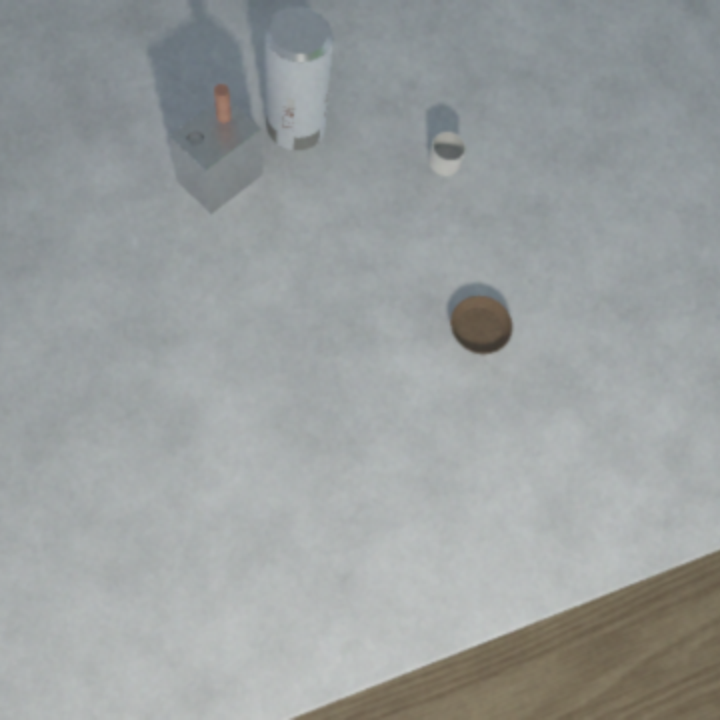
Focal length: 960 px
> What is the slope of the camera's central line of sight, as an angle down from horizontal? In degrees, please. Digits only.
69
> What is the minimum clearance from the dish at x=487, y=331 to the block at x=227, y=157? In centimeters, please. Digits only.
21.0
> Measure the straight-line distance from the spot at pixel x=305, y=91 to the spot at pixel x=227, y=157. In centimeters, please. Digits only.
8.3
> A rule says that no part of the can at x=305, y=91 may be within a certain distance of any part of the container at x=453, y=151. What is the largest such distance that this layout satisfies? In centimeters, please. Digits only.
9.7
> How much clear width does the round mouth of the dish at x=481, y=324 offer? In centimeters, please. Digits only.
5.3
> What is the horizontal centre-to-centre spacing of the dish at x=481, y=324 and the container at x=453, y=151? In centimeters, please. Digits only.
16.9
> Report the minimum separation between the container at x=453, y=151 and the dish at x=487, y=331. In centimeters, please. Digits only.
12.6
